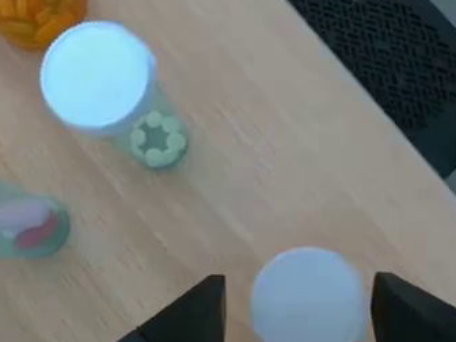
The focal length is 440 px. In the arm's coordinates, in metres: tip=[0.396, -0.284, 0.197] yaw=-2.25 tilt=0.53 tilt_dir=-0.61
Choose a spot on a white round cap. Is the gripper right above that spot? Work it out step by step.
White round cap: at (310, 310)
Spot straight below the gripper: (303, 292)
Gap right in the image ≈ 0.000 m
Gap up in the image ≈ -0.004 m
Image right, in the arm's axes = (cos(yaw), sin(yaw)) = (cos(-2.25), sin(-2.25)) = (-0.628, -0.778)
Image up, in the arm's axes = (-sin(yaw), cos(yaw)) = (0.778, -0.628)
Move = gap right × image right + gap up × image up = 0.000 × (-0.628, -0.778) + (-0.004) × (0.778, -0.628) = (-0.003, 0.003) m
Goal = tip + move = (0.396, -0.284) + (-0.003, 0.003) = (0.393, -0.281) m
Length of the move = √((-0.003)² + 0.003²) = 0.004 m
Lined up (within 0.02 m)? 0.004 < 0.02, so yes
